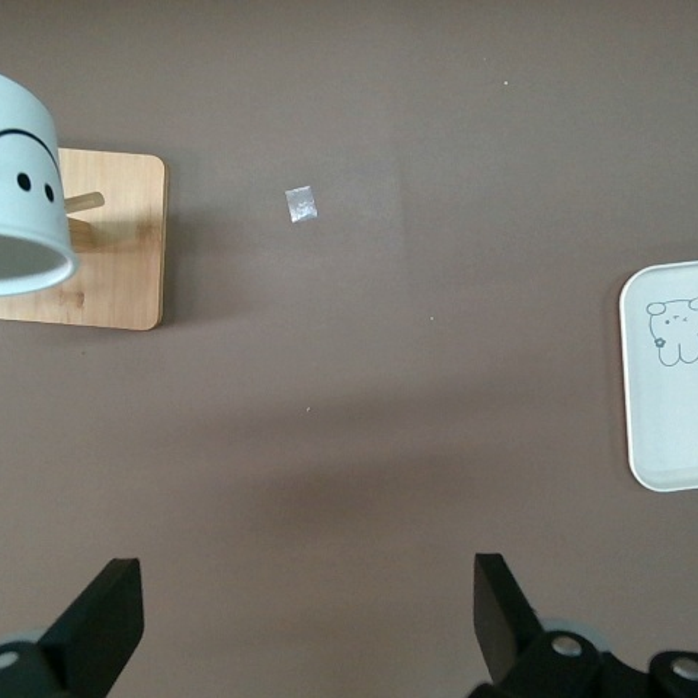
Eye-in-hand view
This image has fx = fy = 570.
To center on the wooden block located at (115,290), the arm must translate left.
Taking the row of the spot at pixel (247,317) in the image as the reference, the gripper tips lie below it.
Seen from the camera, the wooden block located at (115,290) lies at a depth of 522 millimeters.
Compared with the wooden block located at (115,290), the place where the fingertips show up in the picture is lower.
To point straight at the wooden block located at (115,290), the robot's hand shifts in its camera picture up.
